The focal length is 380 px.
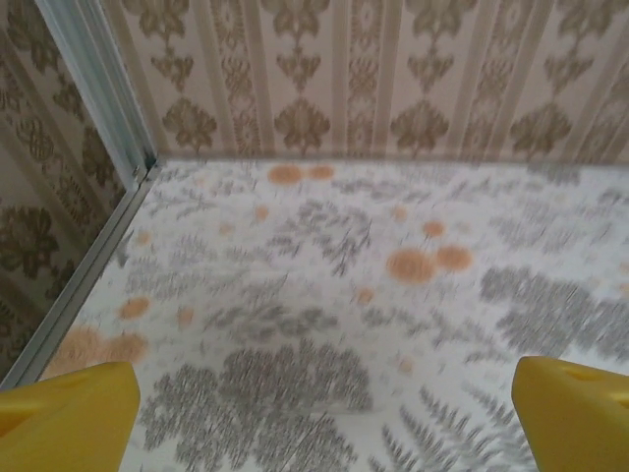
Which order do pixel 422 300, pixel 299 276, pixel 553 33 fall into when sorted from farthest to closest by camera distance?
pixel 553 33 > pixel 299 276 > pixel 422 300

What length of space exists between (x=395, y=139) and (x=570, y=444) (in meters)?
0.433

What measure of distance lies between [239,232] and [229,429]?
7.19 inches

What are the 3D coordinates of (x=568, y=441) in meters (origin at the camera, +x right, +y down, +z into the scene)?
(0.050, 0.041, 0.076)

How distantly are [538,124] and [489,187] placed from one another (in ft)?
0.366

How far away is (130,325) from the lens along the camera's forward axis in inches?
11.96

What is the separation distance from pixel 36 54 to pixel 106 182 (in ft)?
0.497

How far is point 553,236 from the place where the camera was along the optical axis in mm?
360

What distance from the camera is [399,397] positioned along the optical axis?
10.19 inches

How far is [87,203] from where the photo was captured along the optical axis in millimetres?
432

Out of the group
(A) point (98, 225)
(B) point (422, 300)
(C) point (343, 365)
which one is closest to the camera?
(C) point (343, 365)

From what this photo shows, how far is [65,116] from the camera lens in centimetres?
39.4

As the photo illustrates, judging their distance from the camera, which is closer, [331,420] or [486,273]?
[331,420]

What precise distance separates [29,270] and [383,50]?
411 millimetres

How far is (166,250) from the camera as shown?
1.186ft

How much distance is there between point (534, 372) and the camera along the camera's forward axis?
8.7cm

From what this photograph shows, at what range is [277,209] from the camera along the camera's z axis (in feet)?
1.303

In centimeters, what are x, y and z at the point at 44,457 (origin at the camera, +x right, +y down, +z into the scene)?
(-4.6, 3.7, 6.4)

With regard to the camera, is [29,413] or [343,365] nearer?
[29,413]

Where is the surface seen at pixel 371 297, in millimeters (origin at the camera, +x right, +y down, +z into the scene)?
(44, 50, 318)

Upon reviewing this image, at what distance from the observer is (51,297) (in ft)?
1.250

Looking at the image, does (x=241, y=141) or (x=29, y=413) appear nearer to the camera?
(x=29, y=413)
